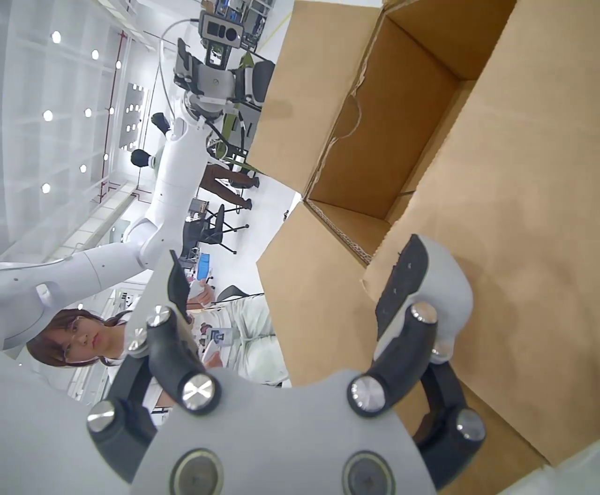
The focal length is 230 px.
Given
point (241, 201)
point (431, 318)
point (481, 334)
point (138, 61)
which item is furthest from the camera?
point (138, 61)

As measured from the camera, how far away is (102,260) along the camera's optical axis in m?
0.415

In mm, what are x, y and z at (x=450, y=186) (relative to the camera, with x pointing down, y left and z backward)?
(-29, -93, -127)

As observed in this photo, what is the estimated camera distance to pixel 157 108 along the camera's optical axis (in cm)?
559.1

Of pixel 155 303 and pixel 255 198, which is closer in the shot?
pixel 155 303

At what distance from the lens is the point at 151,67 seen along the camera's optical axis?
5.388m

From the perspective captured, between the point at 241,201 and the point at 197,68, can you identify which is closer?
the point at 197,68

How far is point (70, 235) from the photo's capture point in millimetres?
5023

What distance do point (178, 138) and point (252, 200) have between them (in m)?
2.837

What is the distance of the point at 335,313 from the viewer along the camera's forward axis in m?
0.186

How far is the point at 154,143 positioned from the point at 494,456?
7.103 meters

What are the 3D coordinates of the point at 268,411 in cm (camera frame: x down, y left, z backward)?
(4.4, 0.6, -5.4)

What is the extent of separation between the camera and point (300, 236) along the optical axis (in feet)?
0.924

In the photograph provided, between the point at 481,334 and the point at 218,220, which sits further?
the point at 218,220

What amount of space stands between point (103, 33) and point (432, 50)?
7.966 m

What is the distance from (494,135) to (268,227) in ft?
7.913

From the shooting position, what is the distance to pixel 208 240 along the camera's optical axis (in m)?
3.123

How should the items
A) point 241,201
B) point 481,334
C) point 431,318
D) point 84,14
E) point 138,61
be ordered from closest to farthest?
1. point 431,318
2. point 481,334
3. point 241,201
4. point 84,14
5. point 138,61

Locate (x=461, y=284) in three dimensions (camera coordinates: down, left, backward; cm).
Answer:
(1.7, -5.9, -7.5)

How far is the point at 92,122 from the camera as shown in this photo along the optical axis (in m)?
5.122

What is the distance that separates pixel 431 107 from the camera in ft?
0.934

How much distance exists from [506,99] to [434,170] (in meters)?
0.049

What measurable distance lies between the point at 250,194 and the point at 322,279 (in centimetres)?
328.9
